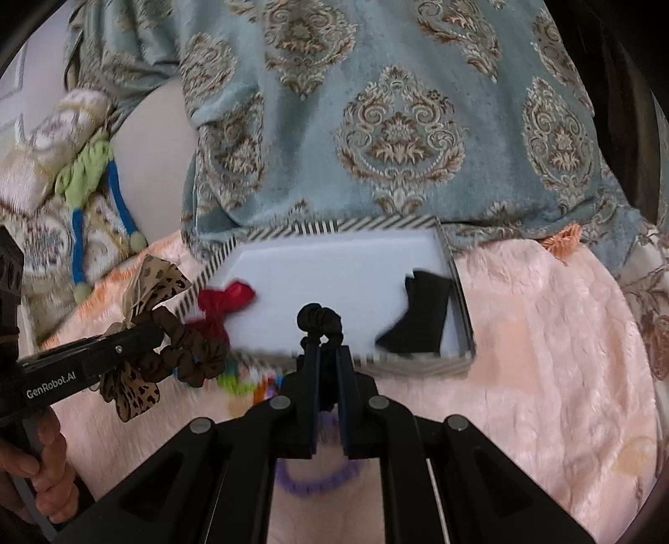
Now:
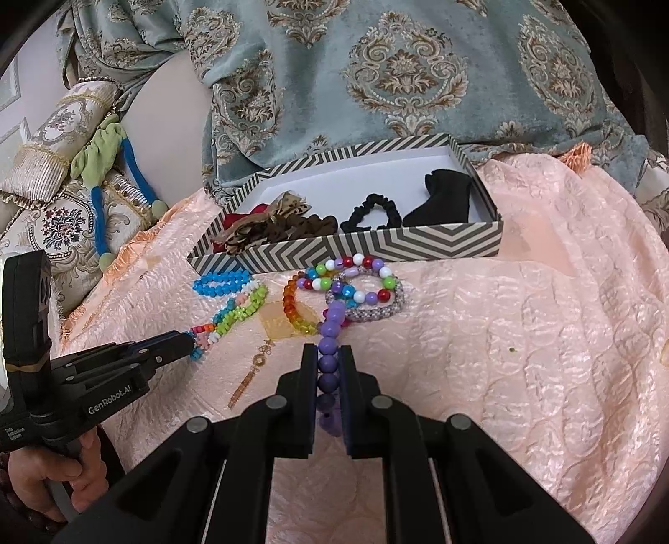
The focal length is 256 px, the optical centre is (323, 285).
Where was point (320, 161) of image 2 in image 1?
[299, 233]
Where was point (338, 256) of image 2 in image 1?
hidden
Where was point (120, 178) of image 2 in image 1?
[102, 202]
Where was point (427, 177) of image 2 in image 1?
[407, 279]
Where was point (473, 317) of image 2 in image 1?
hidden
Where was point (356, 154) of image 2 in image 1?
[337, 229]
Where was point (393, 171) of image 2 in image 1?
[374, 255]
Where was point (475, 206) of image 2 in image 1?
[453, 315]
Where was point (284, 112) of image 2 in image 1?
[269, 169]
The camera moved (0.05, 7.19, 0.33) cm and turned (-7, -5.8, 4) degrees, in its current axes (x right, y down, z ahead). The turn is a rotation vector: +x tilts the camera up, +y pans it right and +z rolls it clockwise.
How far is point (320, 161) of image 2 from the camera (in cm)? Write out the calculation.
Match in image 1: (299, 233)
Lens distortion: too large to triangulate
Estimated depth ≈ 38.1 cm
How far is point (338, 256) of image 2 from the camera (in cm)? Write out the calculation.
Match in image 1: hidden, so can't triangulate
Estimated depth ≈ 22.3 cm
